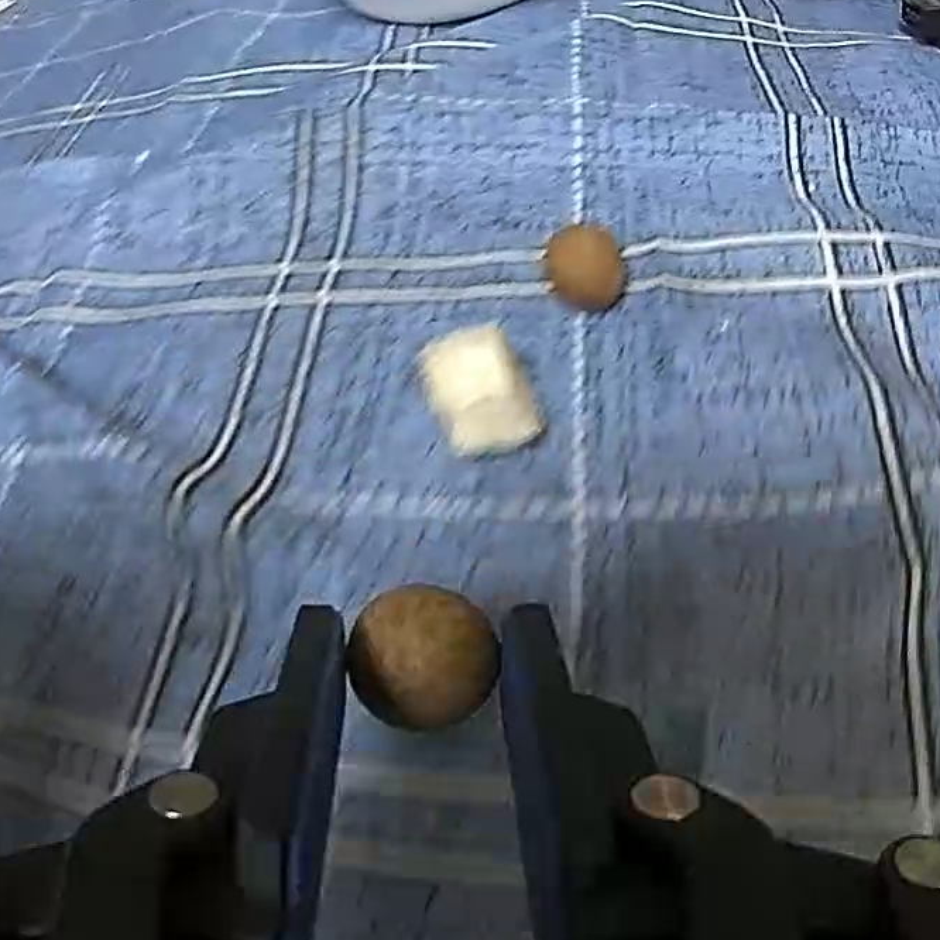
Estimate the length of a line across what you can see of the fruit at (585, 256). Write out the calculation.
Physical span ≈ 2.2 cm
Endpoints: (585, 223), (585, 314)
Apparent span = 314 − 223 = 91 px
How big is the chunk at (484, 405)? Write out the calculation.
Physical span ≈ 2.8 cm
Endpoints: (453, 330), (504, 453)
Apparent span = √((504 − 453)² + (453 − 330)²) = 133 px
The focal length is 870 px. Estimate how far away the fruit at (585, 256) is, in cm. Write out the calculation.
Distance from the camera = focal length × physical span ÷ apparent span = 870 × 2.2 ÷ 91 = 21.0 cm
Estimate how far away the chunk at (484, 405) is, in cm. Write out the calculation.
Distance from the camera = focal length × physical span ÷ apparent span = 870 × 2.8 ÷ 133 = 18.3 cm
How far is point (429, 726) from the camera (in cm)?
11.4
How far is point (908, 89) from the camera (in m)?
0.256
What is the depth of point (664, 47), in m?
0.290
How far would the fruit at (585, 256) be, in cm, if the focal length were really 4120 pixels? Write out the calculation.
Distance from the camera = focal length × physical span ÷ apparent span = 4120 × 2.2 ÷ 91 = 99.6 cm
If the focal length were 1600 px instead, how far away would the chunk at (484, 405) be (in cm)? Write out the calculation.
Distance from the camera = focal length × physical span ÷ apparent span = 1600 × 2.8 ÷ 133 = 33.7 cm
